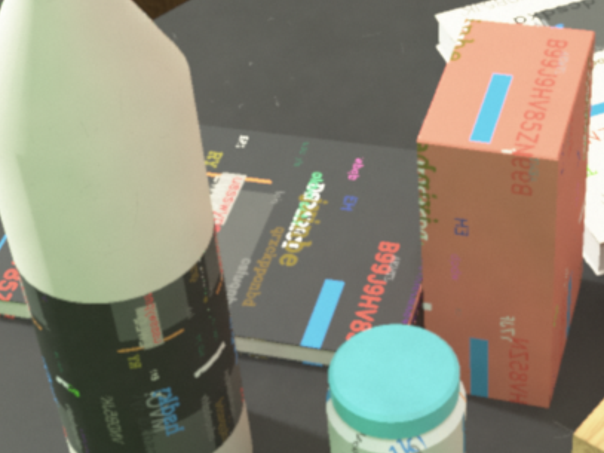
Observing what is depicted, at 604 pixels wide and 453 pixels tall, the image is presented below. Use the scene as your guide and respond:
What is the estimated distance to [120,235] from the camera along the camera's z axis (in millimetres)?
610

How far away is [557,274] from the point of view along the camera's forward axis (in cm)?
72.0

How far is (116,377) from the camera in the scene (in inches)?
26.14

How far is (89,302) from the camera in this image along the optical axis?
633 mm

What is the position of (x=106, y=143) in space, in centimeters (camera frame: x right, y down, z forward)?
(-7.4, -3.1, 58.1)

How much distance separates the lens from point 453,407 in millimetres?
648

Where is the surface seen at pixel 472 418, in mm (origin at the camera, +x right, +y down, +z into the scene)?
(86, 96, 771)

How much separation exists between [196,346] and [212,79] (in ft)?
1.18

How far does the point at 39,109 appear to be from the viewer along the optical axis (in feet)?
1.90

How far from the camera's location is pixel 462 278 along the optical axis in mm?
728

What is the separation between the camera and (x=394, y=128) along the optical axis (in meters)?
0.95
